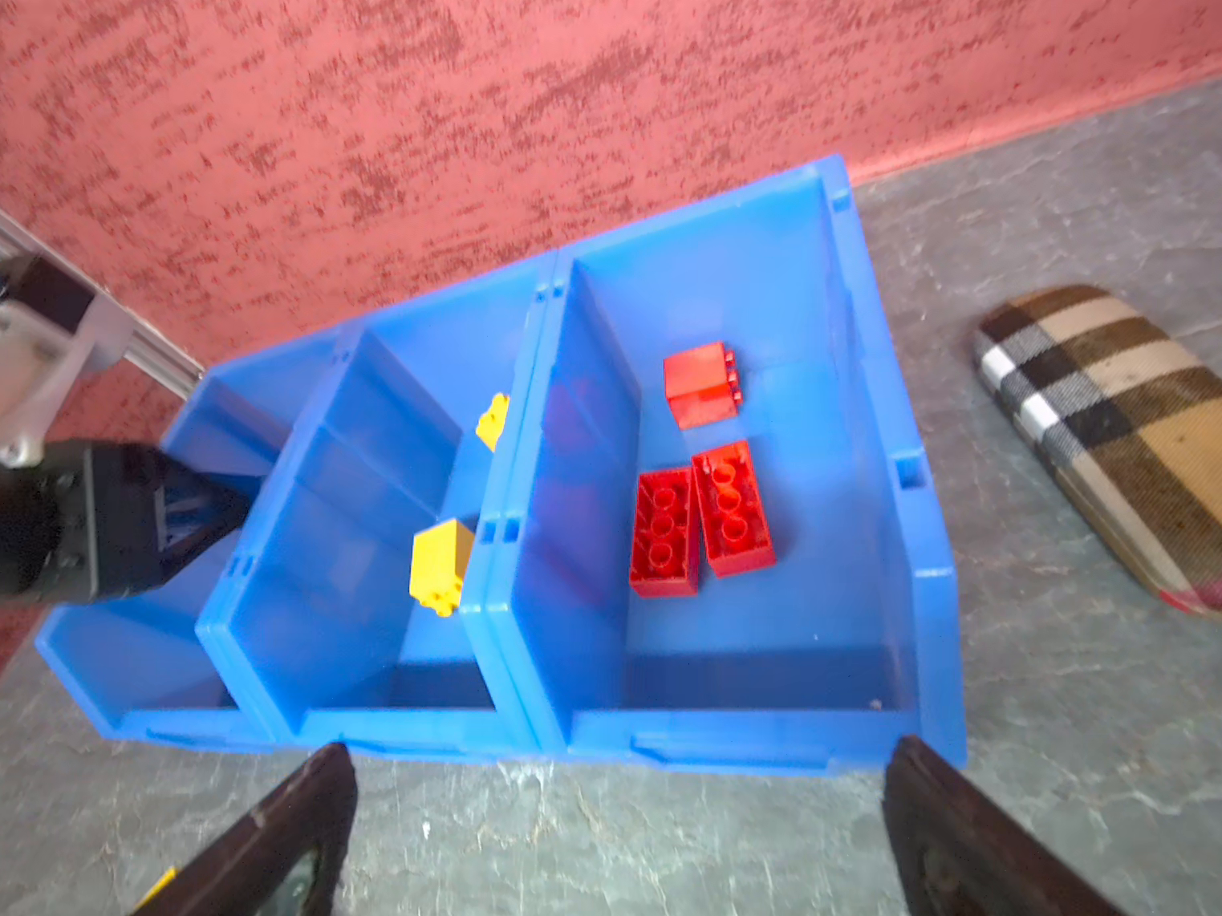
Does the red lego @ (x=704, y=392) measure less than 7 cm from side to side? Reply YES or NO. YES
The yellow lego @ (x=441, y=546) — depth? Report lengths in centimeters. About 33.2 cm from the camera.
